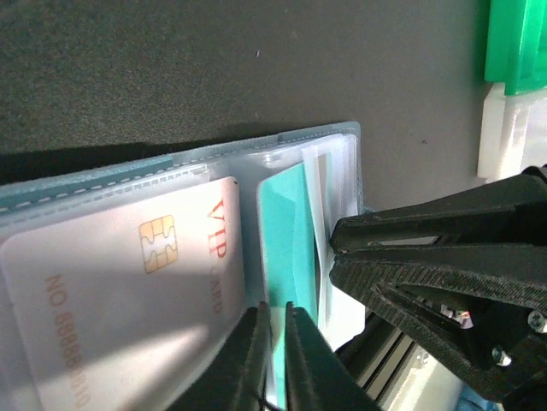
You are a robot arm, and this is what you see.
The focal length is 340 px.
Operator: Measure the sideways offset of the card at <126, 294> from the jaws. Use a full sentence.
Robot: To line the gripper up with the card at <126, 294>, it needs to move 1.2 inches left.
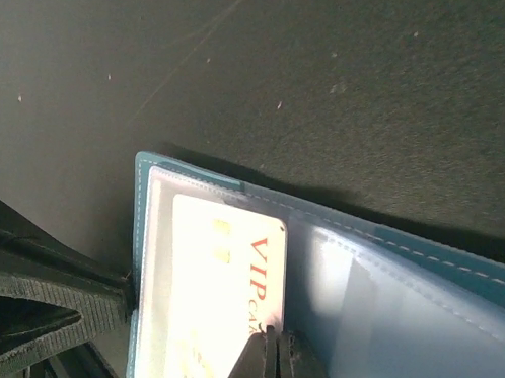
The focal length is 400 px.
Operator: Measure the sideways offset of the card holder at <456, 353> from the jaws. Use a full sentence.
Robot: To line the gripper up with the card holder at <456, 353>, it needs to move 1.3 inches right.
